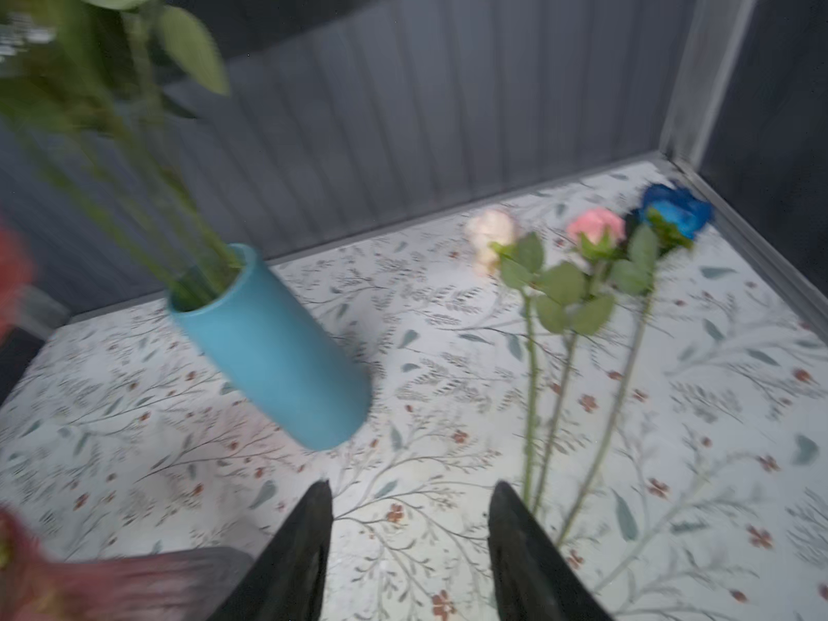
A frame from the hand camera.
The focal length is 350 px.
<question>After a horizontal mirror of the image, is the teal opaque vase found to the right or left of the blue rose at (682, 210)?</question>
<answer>Right</answer>
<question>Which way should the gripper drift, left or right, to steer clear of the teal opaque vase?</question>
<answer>Right</answer>
